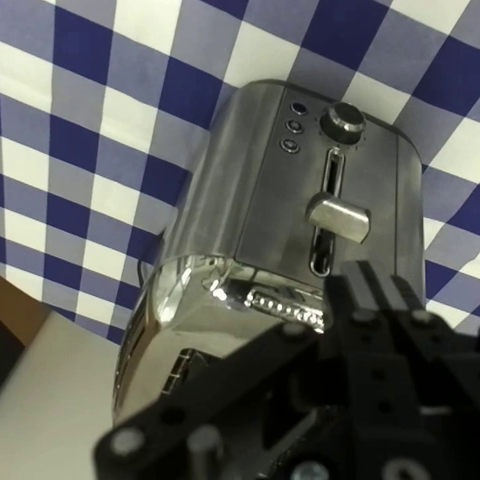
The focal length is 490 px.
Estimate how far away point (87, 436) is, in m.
0.877
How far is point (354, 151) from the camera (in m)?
0.289
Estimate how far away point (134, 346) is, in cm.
25.3
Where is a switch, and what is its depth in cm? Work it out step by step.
Pixel: (338, 218)
Opposite edges: (309, 205), (369, 229)
Size in pixels = √((369 − 309)² + (229 − 205)²) = 65 px
True size ≈ 3.2 cm
Depth = focal length × true size ÷ size in pixels = 490 × 3.2 ÷ 65 = 24.1 cm
